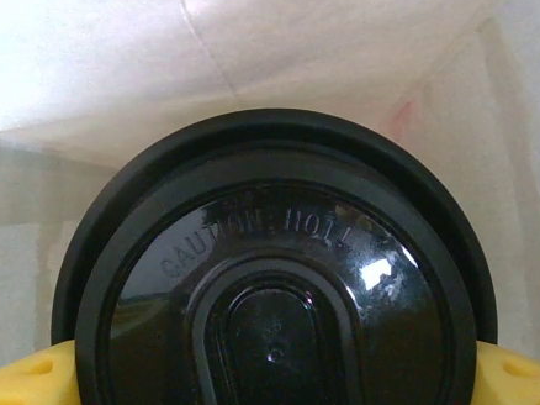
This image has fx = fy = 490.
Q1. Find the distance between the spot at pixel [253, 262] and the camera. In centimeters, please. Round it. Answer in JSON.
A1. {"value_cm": 8}

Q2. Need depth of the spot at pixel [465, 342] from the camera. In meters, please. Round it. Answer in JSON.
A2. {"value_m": 0.08}

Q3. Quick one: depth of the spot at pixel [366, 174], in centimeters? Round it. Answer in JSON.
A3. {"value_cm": 8}

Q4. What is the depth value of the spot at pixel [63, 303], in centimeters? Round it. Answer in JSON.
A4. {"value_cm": 9}

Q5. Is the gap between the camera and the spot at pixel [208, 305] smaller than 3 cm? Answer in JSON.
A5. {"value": false}

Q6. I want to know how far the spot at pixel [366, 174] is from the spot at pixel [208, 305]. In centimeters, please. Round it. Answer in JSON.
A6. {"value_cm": 3}

